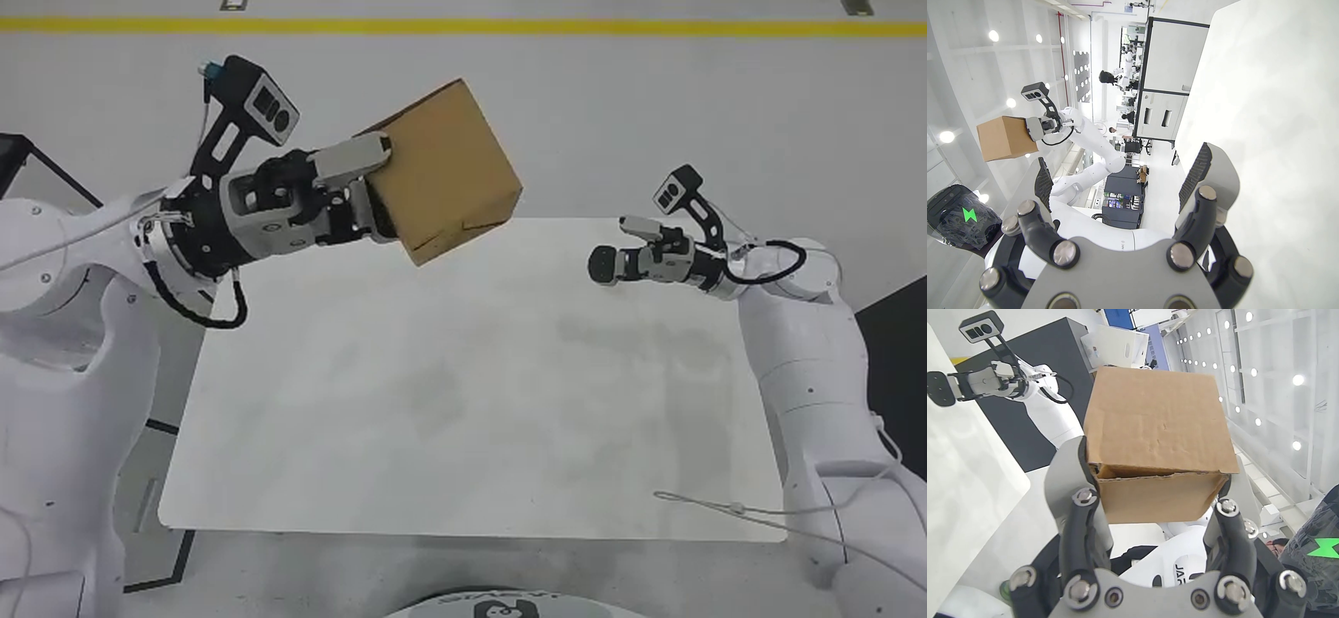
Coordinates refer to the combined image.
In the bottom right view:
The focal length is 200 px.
Question: Measure the width of the carton @ 1159,429 from the image.
Answer: 3.0 in

Question: Estimate depth: the carton @ 1159,429.
Answer: 4.4 in

